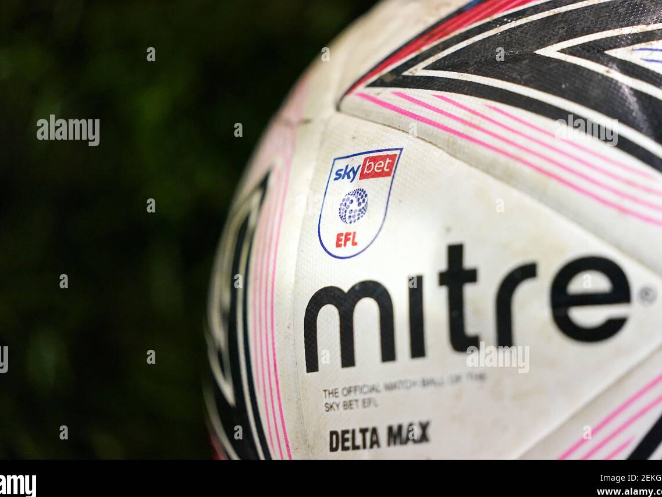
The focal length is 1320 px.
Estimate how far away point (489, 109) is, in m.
0.284
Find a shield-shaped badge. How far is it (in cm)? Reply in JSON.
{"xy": [356, 201], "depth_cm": 28.9}
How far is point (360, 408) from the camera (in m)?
0.285
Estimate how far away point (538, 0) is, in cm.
29.7
